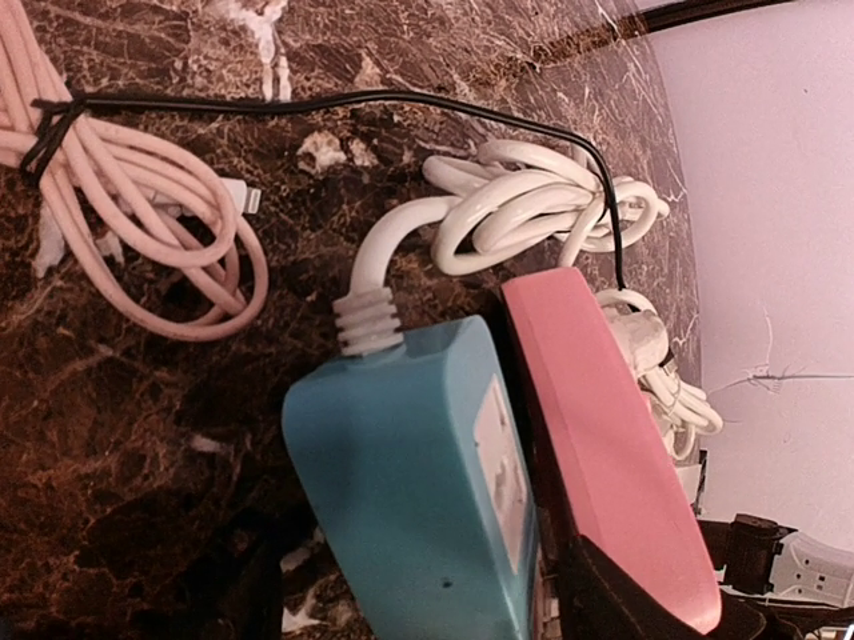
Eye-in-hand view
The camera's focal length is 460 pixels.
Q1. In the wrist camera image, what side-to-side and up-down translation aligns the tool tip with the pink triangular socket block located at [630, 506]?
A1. right: 5.1 centimetres and up: 0.4 centimetres

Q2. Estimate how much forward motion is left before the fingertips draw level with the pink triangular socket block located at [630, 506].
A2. around 1.0 centimetres

